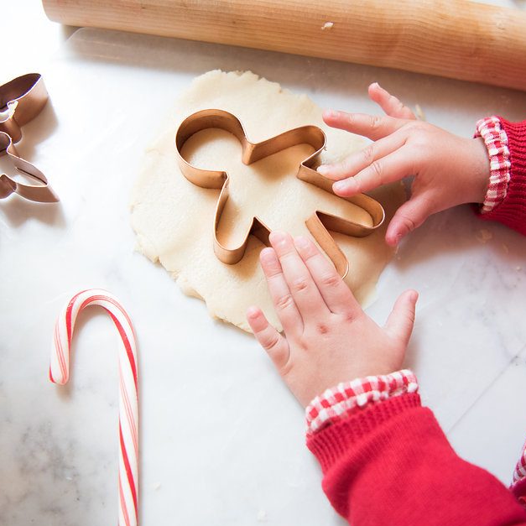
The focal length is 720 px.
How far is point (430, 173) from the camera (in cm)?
42.3
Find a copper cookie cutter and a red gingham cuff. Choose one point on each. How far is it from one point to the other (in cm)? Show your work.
Copper cookie cutter: at (304, 174), depth ≈ 43.7 cm
Red gingham cuff: at (356, 397), depth ≈ 37.4 cm
Gap across the image ≈ 12.8 cm
Depth gap = 43.7 − 37.4 = 6.3 cm
Straight-line distance = √(gap across the image² + depth gap²) = √(12.8² + 6.3²) = 14.3 cm
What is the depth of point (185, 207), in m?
0.43
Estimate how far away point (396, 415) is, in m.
0.37
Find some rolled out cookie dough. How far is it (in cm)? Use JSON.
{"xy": [252, 193], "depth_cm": 43.8}
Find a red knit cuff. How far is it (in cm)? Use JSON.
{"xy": [356, 428], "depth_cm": 37.0}
